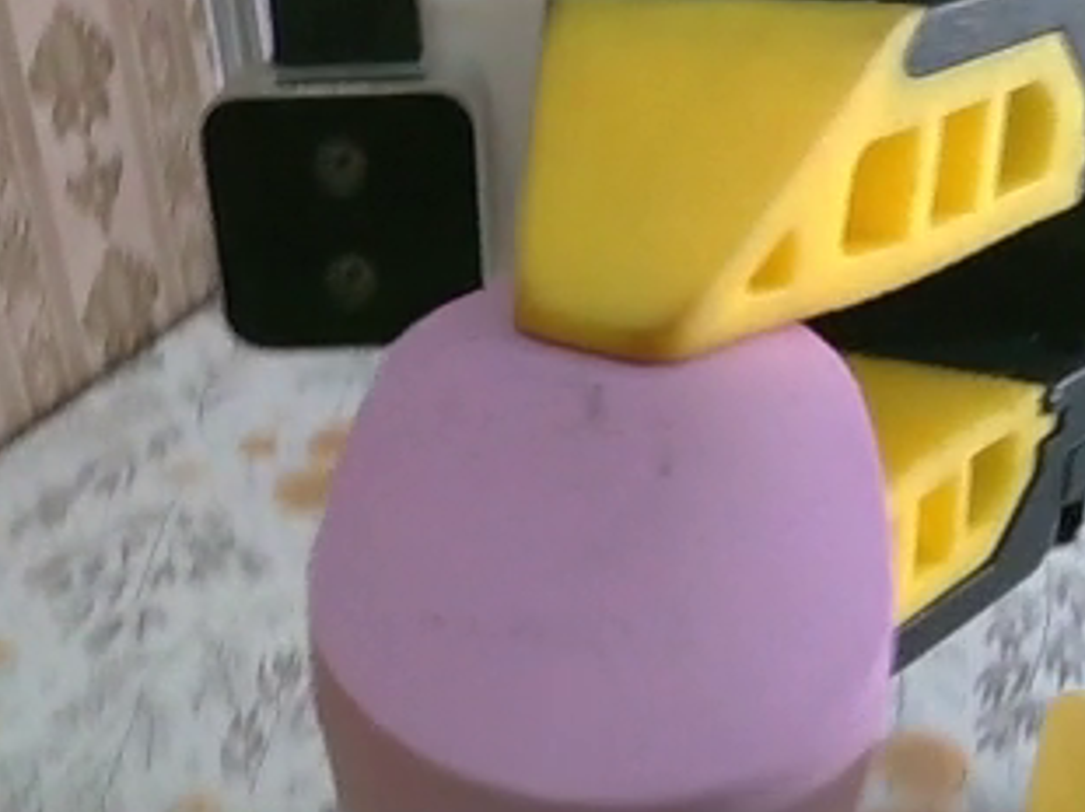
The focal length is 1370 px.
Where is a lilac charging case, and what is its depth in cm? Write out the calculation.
Location: (607, 589)
Opposite edges: (309, 605), (891, 685)
Size in pixels = sqrt((891 - 309)^2 + (685 - 605)^2) = 587 px
Physical size: about 3.9 cm
Depth = focal length * physical size / size in pixels = 1370 * 3.9 / 587 = 9.1 cm
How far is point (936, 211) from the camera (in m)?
0.13
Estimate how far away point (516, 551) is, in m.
0.09
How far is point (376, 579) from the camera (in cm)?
9.3
